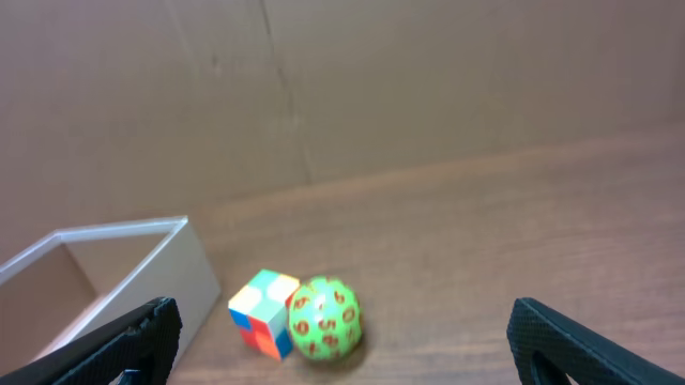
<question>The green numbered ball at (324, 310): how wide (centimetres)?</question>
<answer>5.9 cm</answer>
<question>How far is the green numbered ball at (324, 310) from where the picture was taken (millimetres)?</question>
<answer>273 mm</answer>
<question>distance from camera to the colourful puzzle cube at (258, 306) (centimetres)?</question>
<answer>30.6 cm</answer>
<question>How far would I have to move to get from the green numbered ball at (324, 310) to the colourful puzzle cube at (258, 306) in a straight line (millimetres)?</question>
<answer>69 mm</answer>
